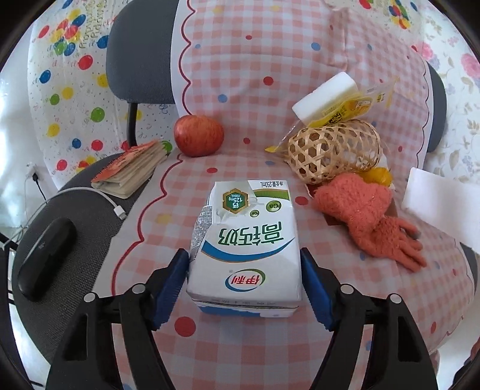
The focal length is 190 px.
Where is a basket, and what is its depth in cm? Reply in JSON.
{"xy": [333, 150], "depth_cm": 17.9}
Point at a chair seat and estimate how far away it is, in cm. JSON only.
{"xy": [246, 354], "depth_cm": 9.2}
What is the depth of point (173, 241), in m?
0.158
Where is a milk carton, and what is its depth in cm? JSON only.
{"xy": [246, 246], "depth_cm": 11.2}
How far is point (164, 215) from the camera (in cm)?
18.1
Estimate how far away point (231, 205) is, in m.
0.143
